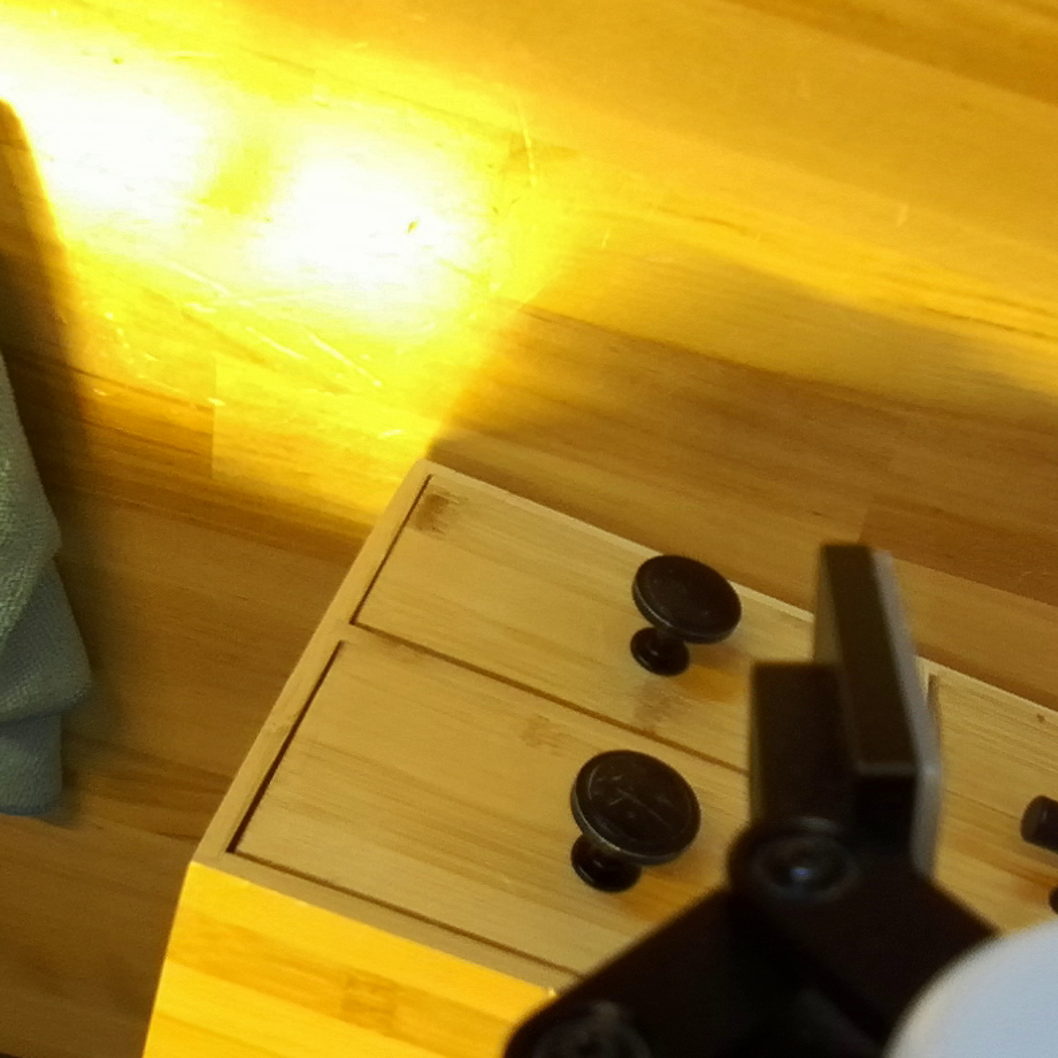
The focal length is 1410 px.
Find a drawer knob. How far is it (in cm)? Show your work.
Position in the image: (686, 600)
Endpoints: (683, 671), (688, 557)
Span in pixels = √((688 - 683)² + (671 - 557)²) = 114 px
Real span ≈ 3.1 cm
Depth = focal length × real span / span in pixels = 1410 × 3.1 / 114 = 38.3 cm
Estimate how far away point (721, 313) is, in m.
0.38
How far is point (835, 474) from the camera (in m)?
0.40
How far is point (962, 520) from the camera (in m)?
0.41
